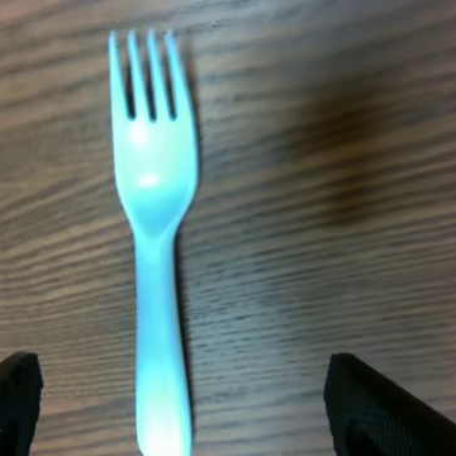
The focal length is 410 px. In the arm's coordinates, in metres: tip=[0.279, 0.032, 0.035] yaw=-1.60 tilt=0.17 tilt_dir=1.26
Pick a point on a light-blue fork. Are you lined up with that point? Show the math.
Light-blue fork: pixel (152, 137)
Spot straight below the gripper: (199, 279)
Error right in the picture: about -0.013 m
Error up in the picture: about 0.048 m
Picture right, in the arm's axes = (cos(yaw), sin(yaw)) = (cos(-1.60), sin(-1.60)) = (-0.029, -1.000)
Picture up, in the arm's axes = (-sin(yaw), cos(yaw)) = (1.000, -0.029)
Move = error right * picture right + error up * picture up = -0.013 * (-0.029, -1.000) + 0.048 * (1.000, -0.029) = (0.048, 0.012) m
Goal = tip + move = (0.279, 0.032) + (0.048, 0.012) = (0.327, 0.044) m
Distance to move = sqrt(0.048^2 + 0.012^2) = 0.049 m
Lined up (within 0.02 m)? 0.049 >= 0.02, so no
